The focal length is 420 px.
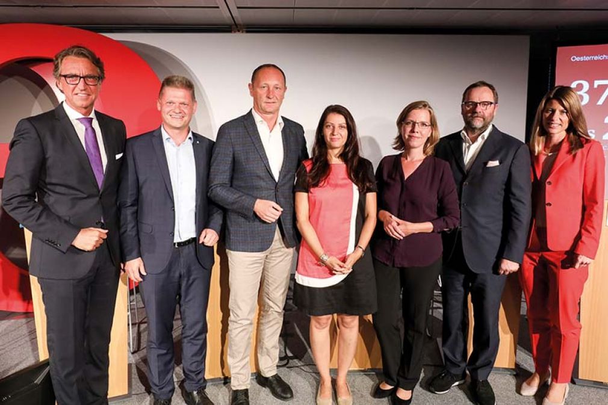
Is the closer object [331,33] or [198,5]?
[198,5]

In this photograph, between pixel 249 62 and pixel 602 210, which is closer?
pixel 602 210

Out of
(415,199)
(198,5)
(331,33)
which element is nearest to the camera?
(415,199)

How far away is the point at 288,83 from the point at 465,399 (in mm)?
3309

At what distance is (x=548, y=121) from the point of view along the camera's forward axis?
7.75 ft

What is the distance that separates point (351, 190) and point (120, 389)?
183 cm

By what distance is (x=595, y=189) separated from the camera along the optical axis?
2291 mm

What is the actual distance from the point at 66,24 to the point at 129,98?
5.05 ft

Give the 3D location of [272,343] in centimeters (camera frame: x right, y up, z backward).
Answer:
(-19, -86, -254)

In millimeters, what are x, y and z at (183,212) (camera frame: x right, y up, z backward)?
(-637, -51, -2203)

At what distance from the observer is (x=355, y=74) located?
14.6ft

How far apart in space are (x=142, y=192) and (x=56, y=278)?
0.55m

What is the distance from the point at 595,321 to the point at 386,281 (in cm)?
148

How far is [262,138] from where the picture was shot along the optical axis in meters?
2.30

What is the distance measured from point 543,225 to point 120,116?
328 centimetres

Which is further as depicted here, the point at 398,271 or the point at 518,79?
the point at 518,79

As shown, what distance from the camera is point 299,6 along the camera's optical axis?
3789mm

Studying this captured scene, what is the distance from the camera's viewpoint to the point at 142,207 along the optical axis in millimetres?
2137

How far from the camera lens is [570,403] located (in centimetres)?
251

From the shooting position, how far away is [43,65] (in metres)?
3.83

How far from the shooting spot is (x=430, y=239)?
225 cm

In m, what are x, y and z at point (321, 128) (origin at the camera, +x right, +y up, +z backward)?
(0.09, 0.39, -2.20)

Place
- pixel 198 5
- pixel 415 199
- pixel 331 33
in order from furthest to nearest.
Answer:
pixel 331 33
pixel 198 5
pixel 415 199
